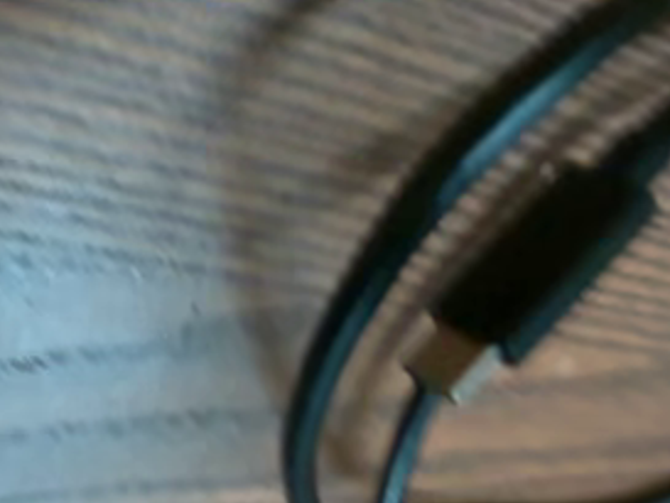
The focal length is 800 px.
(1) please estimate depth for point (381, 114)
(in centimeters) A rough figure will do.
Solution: Approximately 10 cm.
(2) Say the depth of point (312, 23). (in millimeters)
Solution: About 95 mm.
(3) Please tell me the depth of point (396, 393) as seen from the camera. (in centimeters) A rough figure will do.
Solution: About 14 cm.
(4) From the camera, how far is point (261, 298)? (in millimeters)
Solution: I'd say 115 mm.
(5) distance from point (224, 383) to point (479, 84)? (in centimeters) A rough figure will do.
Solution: approx 6 cm
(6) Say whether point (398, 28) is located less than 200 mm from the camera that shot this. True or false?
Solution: true
